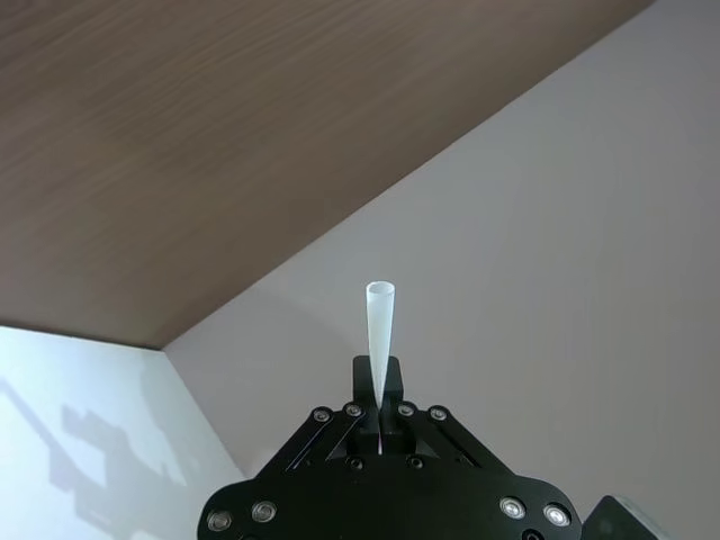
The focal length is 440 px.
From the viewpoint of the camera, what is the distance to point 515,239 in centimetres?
65.9

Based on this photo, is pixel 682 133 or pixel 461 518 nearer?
pixel 461 518

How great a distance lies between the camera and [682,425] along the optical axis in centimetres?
55.6

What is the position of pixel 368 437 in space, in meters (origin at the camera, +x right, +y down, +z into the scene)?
(0.003, 0.058, 0.157)

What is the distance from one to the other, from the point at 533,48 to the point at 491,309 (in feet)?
1.24

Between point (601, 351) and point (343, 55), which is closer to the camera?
point (343, 55)

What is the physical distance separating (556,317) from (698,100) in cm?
39.7

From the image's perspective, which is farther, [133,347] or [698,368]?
[133,347]

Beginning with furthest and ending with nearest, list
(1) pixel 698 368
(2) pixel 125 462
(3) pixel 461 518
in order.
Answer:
1. (1) pixel 698 368
2. (2) pixel 125 462
3. (3) pixel 461 518

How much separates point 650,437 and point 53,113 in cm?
70.1

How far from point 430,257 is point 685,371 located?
1.205 ft

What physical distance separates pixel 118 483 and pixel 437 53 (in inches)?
21.55

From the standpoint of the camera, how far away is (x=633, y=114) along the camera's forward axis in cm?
66.9

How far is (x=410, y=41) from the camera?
0.43m

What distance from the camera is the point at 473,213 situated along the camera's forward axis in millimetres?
682

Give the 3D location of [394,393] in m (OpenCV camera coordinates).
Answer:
(0.013, 0.046, 0.168)

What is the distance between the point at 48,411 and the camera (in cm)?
39.8

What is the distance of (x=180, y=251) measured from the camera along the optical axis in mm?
512

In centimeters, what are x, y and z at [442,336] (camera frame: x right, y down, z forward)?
(12.2, 9.4, 64.6)

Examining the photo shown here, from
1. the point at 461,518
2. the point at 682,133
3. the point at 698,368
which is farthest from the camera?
the point at 682,133

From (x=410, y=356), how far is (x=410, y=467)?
51.7 centimetres

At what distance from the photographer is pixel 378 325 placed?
6.41 inches

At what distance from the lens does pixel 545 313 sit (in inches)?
24.60
